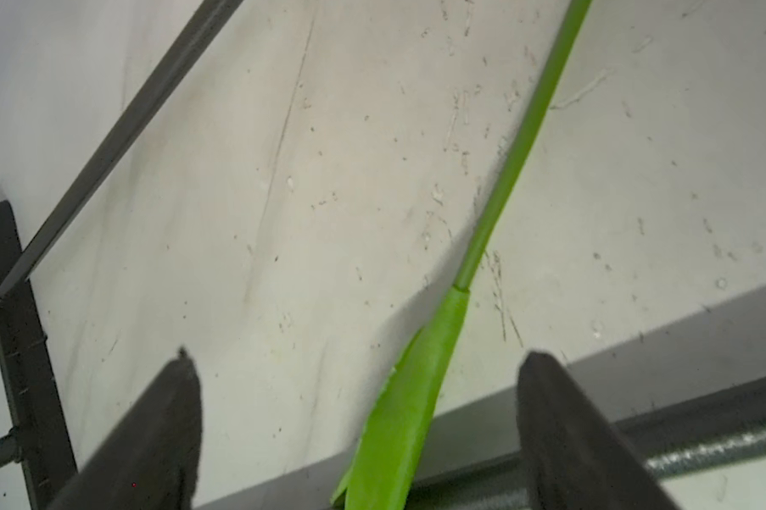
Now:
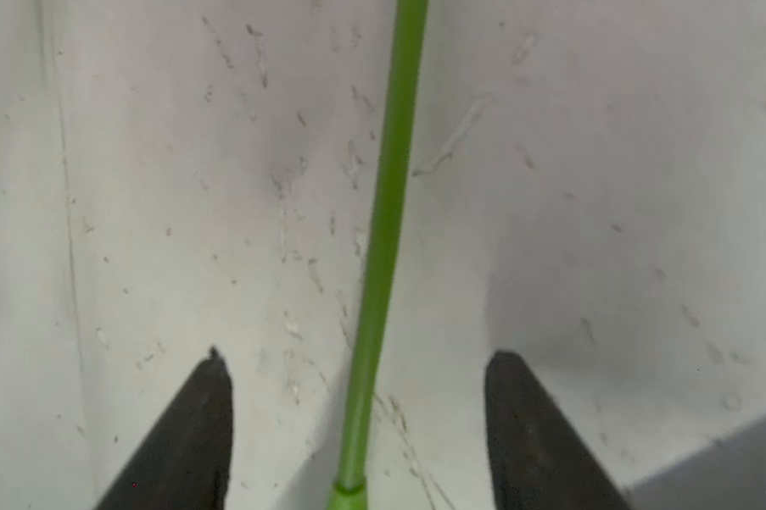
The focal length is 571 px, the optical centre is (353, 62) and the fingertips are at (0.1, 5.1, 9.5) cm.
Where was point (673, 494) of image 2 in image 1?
[671, 340]
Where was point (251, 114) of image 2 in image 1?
[451, 51]
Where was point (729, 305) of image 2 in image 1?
[733, 221]
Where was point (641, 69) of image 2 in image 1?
[711, 69]
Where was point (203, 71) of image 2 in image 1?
[425, 18]
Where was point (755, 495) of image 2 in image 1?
[722, 345]
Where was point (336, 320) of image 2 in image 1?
[471, 195]
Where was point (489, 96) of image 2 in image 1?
[613, 69]
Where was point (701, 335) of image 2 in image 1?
[712, 239]
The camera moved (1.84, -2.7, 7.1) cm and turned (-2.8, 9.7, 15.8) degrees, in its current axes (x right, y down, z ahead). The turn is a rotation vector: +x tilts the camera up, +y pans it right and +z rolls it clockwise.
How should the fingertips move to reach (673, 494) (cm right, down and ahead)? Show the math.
Match in image 1: (671, 340)
Lens distortion: small
Without the rotation = (671, 340) rotated by (2.8, -9.7, -15.8) degrees = (603, 211)
Shift in y = 211 - 494 = -283 px
Pixels from centre = 211 - 62 = 149 px
Depth = (focal length × move down - pixels from centre × move ahead) / shift = (571 × (-2.7) - 149 × 7.1) / (-283) = (-1541.7 - 1057.9) / (-283) = -2599.6 / (-283) = 9.2 cm
Right of the camera ≈ 5.2 cm
Down from the camera ≈ 6.5 cm
Offset = (right, down, depth) - fingertips = (5.2, 6.5, 9.2) - (0.1, 5.1, 9.5) = (5.1, 1.4, -0.3) cm
Would closing now pinch that exact spot? no
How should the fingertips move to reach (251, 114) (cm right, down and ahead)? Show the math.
Match in image 1: (451, 51)
Lens distortion: small
Without the rotation = (451, 51) rotated by (2.8, -9.7, -15.8) degrees = (344, 11)
Shift in y = 11 - 114 = -103 px
Pixels from centre = 11 - 62 = -51 px
Depth = (focal length × move down - pixels from centre × move ahead) / shift = (571 × (-2.7) - (-51) × 7.1) / (-103) = (-1541.7 - (-362.1)) / (-103) = -1179.6 / (-103) = 11.5 cm
Right of the camera = (x - centre x) × depth / focal length = (251 - 353) × 11.5 / 571 = -2.1 cm
Down from the camera = (y - centre y) × depth / focal length = (114 - 62) × 11.5 / 571 = 1.0 cm
Offset = (right, down, depth) - fingertips = (-2.1, 1.0, 11.5) - (0.1, 5.1, 9.5) = (-2.2, -4.1, 2.0) cm
Would closing now pinch that exact spot? no
